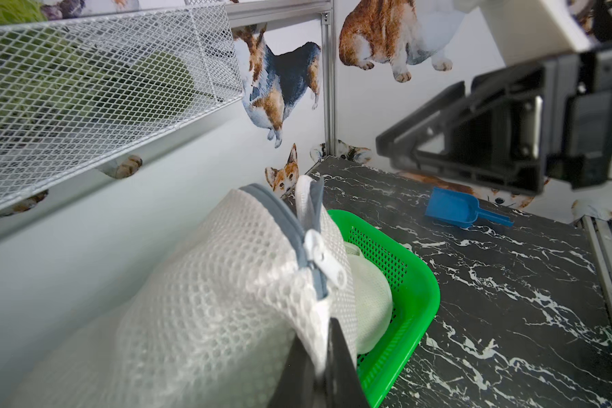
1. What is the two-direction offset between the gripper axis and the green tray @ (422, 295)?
right: 16.5 centimeters, down: 20.8 centimeters
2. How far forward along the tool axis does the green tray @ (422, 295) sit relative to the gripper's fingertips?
20.5 centimeters
